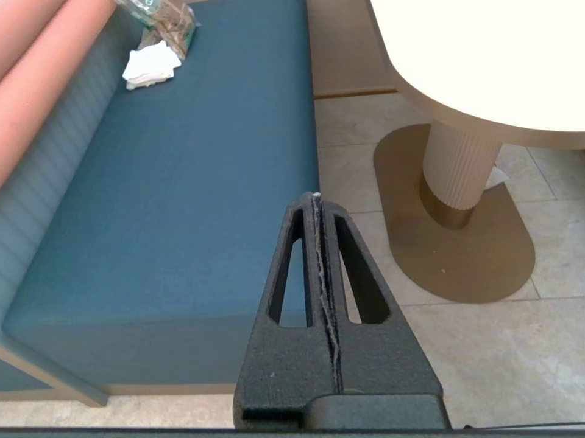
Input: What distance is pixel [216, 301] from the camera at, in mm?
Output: Pixel [216, 301] sits about 600 mm away.
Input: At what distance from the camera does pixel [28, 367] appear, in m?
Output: I'd estimate 0.710 m.
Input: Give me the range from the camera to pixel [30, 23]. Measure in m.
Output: Its depth is about 0.683 m.
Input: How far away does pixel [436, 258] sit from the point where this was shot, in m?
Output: The camera is 1.138 m from pixel [436, 258].
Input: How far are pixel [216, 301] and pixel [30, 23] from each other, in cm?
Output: Looks like 59.0 cm.
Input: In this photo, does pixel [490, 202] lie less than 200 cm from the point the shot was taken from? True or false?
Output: true
